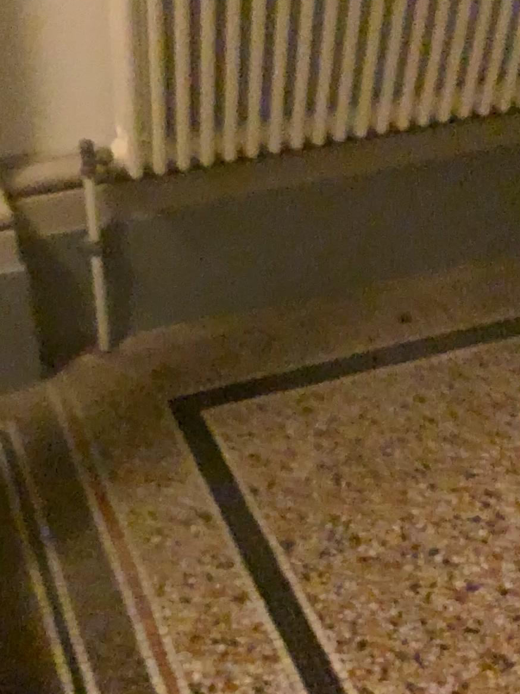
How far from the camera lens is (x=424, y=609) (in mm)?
1572

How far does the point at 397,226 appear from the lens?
7.20 ft

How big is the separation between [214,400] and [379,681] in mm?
674

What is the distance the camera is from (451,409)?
1.95 m

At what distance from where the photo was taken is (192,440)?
6.04ft

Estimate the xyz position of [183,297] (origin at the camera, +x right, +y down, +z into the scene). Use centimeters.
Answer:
(-16, -11, 206)

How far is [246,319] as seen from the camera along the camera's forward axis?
6.98 ft

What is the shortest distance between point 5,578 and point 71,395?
1.49ft

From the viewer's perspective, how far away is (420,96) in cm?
191

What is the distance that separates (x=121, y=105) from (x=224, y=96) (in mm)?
194

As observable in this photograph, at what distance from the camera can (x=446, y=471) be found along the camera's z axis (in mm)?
1813

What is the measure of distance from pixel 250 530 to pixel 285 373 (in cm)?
42

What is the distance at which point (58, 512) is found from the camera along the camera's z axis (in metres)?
1.69

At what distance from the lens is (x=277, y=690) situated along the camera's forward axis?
1.44 metres

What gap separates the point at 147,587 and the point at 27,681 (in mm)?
247

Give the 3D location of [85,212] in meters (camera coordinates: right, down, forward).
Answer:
(-0.34, -0.26, 1.84)

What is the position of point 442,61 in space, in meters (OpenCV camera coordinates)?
(0.35, -0.55, 1.88)

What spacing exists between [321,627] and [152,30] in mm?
1024
